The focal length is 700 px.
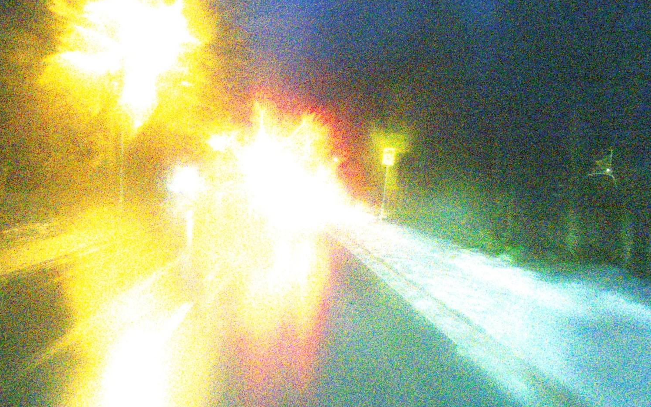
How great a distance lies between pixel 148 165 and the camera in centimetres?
3808

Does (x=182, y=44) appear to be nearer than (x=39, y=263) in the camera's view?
No

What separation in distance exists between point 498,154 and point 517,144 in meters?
0.90

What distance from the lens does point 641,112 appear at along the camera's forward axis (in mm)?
15783

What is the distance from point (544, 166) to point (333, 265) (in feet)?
46.2

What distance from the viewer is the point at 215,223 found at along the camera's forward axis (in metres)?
58.7

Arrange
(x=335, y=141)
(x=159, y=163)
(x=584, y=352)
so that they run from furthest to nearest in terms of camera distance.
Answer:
(x=159, y=163), (x=335, y=141), (x=584, y=352)

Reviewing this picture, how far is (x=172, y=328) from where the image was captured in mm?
7650

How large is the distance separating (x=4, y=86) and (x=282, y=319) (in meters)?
15.4

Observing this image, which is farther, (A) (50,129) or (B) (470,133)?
(B) (470,133)

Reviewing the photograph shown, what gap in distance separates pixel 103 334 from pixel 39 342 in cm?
66

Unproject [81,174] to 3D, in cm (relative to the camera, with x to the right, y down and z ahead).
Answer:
(-854, -97, 2430)

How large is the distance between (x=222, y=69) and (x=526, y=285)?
35400 mm

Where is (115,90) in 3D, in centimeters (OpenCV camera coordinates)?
(-985, -504, 3252)

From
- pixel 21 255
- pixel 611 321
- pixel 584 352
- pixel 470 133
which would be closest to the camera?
pixel 584 352

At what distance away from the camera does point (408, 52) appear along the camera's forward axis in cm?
3697

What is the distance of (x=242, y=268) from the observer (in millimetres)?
13369

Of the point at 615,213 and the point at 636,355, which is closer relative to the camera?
the point at 636,355

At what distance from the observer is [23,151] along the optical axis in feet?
78.5

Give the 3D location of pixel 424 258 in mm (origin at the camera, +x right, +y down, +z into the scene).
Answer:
(2066, 1091, 14685)

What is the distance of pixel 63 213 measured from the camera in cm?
2343

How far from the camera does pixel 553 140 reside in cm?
2109

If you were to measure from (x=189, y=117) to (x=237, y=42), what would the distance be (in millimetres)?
19944
